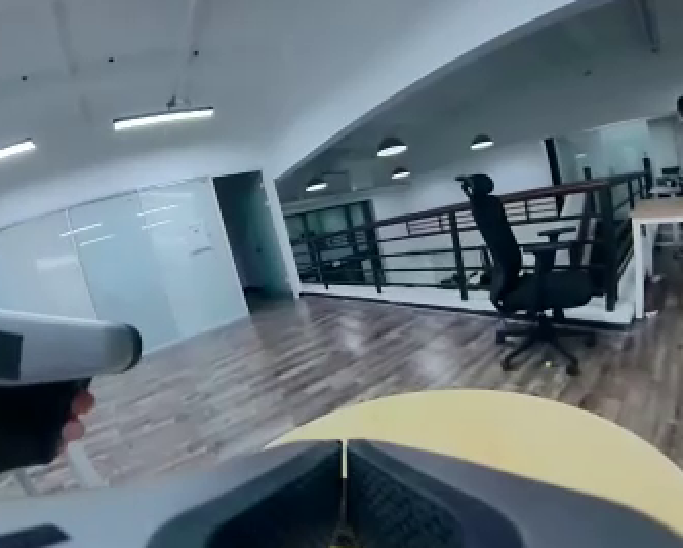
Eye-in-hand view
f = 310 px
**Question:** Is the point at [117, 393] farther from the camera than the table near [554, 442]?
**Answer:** Yes

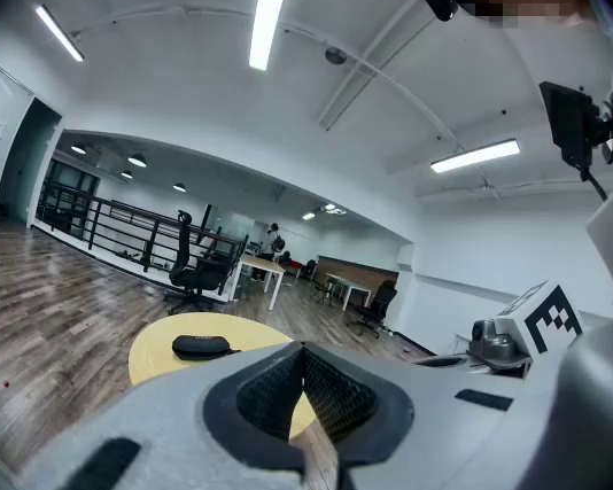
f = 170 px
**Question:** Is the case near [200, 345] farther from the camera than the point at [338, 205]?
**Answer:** No

